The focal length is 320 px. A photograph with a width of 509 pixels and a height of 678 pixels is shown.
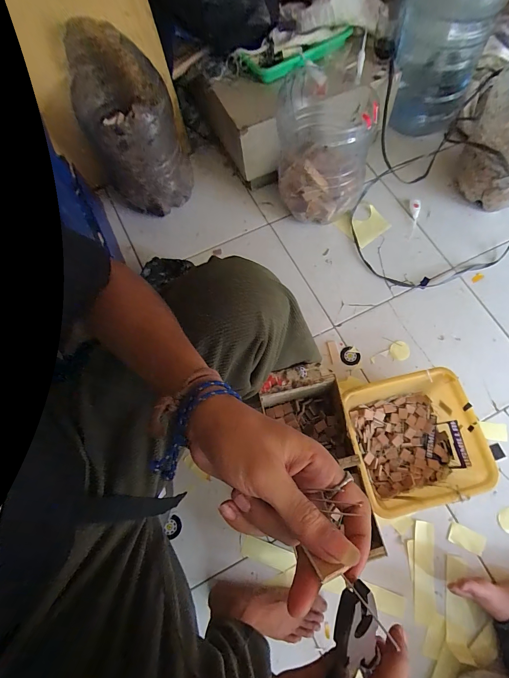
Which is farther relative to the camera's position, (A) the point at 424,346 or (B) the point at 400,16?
(B) the point at 400,16

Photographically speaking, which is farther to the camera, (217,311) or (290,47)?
(290,47)

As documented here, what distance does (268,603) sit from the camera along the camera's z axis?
554mm

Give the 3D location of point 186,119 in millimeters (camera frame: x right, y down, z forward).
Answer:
(-192, -652, 1118)

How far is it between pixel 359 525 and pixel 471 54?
1.273m

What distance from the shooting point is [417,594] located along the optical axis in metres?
0.563

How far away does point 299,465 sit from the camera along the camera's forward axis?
0.653 ft

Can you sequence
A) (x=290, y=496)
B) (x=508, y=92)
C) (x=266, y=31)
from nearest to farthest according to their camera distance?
(x=290, y=496), (x=508, y=92), (x=266, y=31)

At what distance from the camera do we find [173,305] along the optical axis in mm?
354

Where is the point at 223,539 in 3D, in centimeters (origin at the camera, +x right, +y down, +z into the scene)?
(-6.7, 46.5, 67.3)

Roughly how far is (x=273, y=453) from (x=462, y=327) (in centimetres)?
83.2

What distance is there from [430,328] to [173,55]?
3.147 ft

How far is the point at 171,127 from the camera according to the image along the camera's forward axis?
99.5cm

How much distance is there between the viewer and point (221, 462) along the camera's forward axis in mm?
194

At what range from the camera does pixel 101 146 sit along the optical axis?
2.915 ft

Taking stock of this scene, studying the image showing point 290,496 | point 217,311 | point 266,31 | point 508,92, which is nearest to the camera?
point 290,496

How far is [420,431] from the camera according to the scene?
0.673 meters

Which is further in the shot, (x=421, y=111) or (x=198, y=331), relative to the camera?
(x=421, y=111)

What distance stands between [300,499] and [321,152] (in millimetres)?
840

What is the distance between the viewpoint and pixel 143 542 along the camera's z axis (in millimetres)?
424

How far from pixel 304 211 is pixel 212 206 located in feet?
1.005

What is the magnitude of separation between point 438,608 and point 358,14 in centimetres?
137.9

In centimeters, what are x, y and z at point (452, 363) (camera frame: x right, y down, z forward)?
(52.2, 7.2, 76.8)
